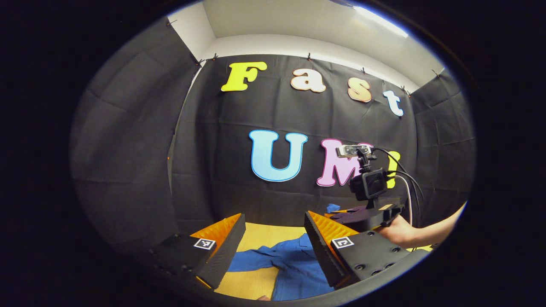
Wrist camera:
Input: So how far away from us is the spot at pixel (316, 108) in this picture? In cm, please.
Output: about 79 centimetres
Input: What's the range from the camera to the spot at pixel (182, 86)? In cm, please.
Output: about 73 centimetres
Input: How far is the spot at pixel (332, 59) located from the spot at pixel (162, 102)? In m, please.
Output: about 1.34 metres
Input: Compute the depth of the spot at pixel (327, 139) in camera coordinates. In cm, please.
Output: about 76 centimetres
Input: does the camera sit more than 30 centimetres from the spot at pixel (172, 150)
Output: yes
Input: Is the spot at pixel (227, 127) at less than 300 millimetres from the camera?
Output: no
